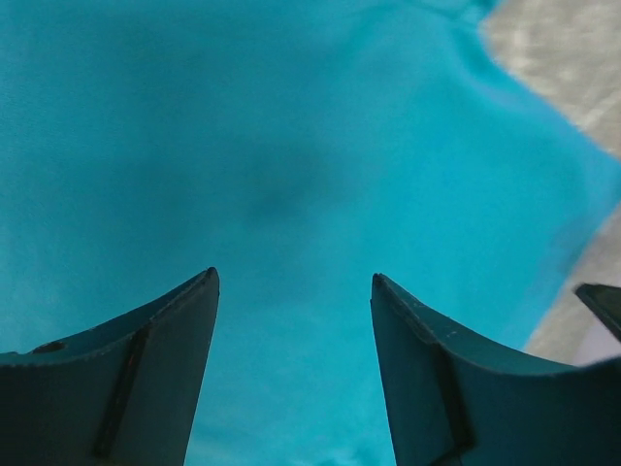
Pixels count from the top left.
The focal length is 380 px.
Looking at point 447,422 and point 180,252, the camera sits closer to point 447,422.
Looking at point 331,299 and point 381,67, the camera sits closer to point 381,67.
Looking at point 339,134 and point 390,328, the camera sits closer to point 390,328.
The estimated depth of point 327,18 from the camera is 0.17 m.
